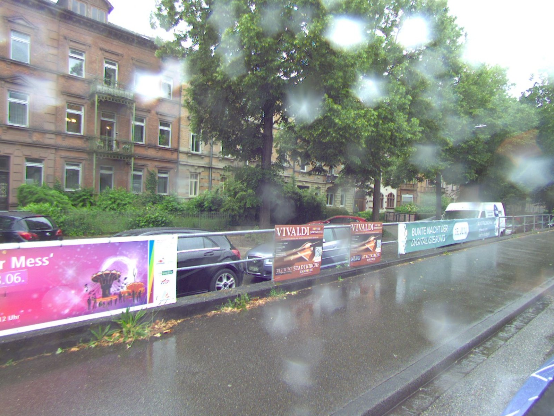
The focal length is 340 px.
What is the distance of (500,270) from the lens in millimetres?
7306

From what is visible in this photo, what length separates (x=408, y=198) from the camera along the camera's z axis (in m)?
53.3

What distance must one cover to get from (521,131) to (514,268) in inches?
1056

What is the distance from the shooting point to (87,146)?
22573 millimetres

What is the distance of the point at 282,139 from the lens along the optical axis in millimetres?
25073

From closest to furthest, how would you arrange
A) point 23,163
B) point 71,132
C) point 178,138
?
1. point 23,163
2. point 71,132
3. point 178,138

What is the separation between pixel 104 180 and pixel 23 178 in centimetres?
503

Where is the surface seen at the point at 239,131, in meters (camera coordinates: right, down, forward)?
(-2.10, -4.10, 19.18)

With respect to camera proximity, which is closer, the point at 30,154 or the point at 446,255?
the point at 446,255

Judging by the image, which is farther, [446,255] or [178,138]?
[178,138]

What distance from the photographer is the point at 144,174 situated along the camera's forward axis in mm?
25424

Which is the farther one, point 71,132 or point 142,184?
point 142,184

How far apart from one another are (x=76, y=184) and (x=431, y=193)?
44.1 m

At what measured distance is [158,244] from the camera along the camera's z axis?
4.01 meters

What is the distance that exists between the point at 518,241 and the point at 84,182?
941 inches

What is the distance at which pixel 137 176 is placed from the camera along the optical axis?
25.8 meters

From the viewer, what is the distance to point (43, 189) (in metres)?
19.2

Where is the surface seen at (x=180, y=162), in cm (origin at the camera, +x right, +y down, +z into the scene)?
(-768, -351, 2720)

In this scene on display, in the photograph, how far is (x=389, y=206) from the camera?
5127 centimetres

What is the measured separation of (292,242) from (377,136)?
976cm

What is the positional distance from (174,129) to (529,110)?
28.8m

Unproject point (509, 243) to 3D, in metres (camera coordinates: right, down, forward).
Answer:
(7.89, 1.14, 11.96)

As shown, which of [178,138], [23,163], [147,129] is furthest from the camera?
[178,138]
